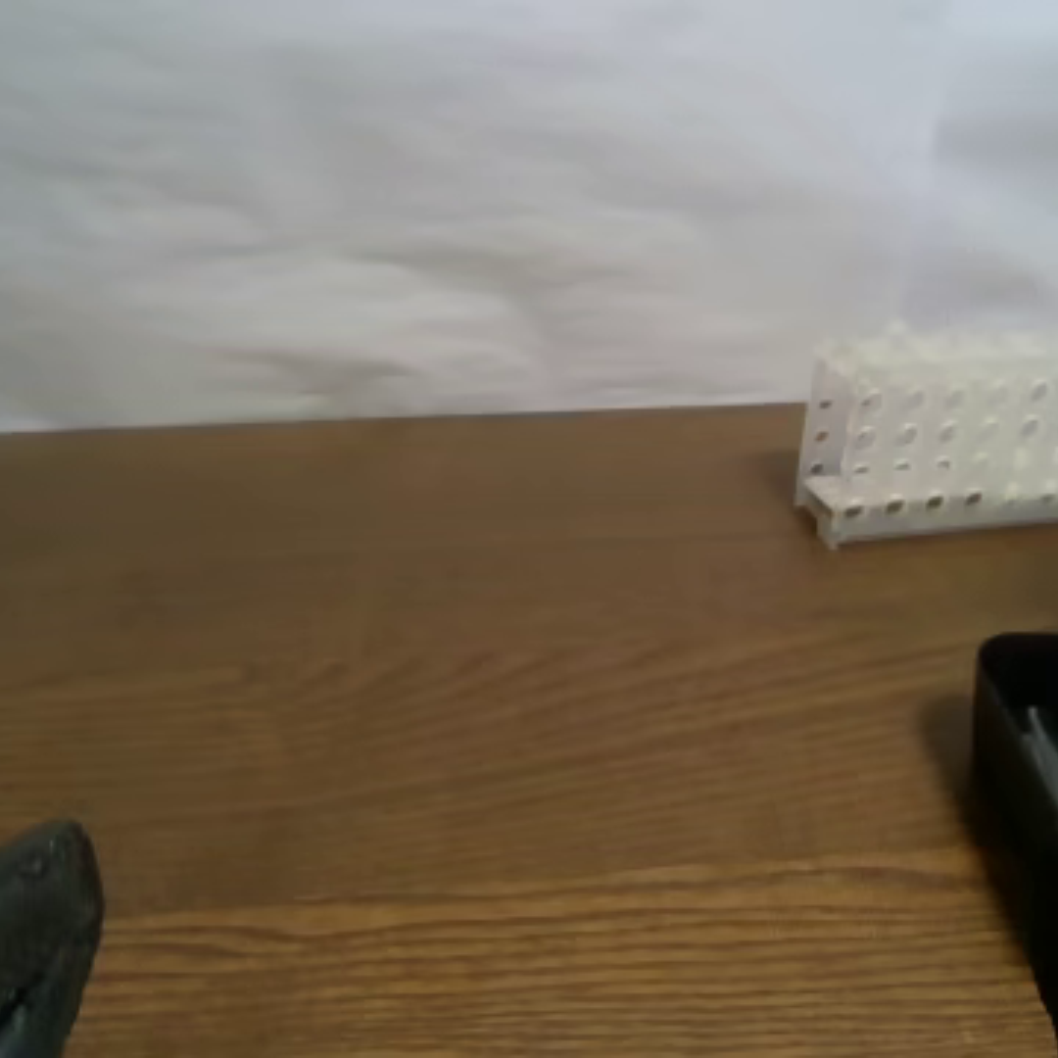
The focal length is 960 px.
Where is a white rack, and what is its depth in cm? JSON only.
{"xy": [977, 430], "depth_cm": 46.9}
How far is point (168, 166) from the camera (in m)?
0.538
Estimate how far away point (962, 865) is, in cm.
31.0
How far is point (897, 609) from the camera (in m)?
0.439
